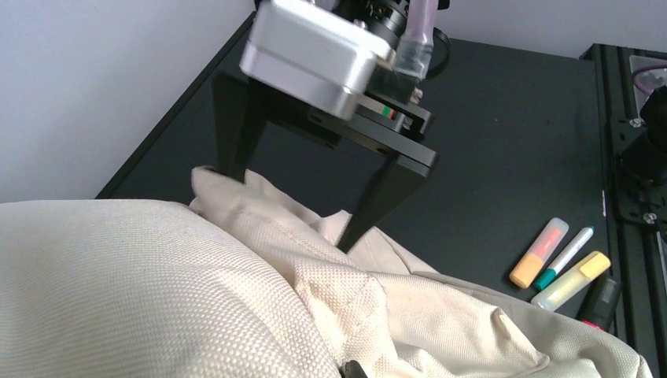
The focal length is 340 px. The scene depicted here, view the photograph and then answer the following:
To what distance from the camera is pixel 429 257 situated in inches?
17.52

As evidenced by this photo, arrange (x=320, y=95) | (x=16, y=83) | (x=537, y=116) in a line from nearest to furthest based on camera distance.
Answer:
(x=320, y=95) < (x=16, y=83) < (x=537, y=116)

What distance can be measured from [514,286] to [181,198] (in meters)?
0.47

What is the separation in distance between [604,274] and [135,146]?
0.71 meters

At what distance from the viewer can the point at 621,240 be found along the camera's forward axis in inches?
17.58

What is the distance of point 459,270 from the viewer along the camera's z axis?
434 millimetres

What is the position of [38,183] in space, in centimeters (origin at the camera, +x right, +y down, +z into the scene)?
(-39.1, -1.0, 44.5)

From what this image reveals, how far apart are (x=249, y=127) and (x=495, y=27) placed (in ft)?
2.25

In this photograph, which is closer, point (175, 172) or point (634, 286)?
point (634, 286)

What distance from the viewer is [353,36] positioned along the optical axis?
0.11 meters

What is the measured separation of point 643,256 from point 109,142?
0.77 m

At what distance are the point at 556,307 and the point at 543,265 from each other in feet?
0.16

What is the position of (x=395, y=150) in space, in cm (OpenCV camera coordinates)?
(2.8, -2.0, 16.4)

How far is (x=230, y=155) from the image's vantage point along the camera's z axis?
0.603 feet

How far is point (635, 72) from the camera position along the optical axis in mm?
614

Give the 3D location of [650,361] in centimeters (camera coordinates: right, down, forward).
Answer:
(34.3, 18.5, 37.1)

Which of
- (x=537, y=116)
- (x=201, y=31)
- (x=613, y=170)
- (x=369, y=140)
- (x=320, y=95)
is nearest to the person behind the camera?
(x=320, y=95)

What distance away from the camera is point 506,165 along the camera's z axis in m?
0.52

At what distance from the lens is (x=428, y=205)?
487mm

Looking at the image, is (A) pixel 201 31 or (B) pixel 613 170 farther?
(A) pixel 201 31

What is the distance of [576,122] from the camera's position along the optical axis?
1.838 ft

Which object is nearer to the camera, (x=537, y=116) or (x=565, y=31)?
(x=537, y=116)

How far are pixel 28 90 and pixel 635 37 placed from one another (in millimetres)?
979
